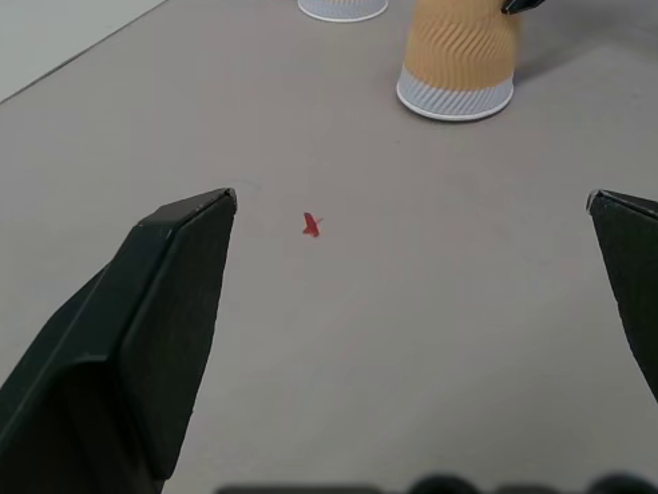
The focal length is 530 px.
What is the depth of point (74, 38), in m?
0.375
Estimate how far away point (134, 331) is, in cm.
6.2
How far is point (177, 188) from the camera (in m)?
0.264
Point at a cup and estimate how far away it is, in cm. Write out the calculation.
Position in the image: (462, 48)
Edges: (412, 23), (517, 36)
Size in the image = sqrt((517 - 412)**2 + (36 - 23)**2) = 106 px
Actual size ~ 5.8 cm
Distance from the camera = focal length * actual size / size in the image = 530 * 5.8 / 106 = 29.0 cm
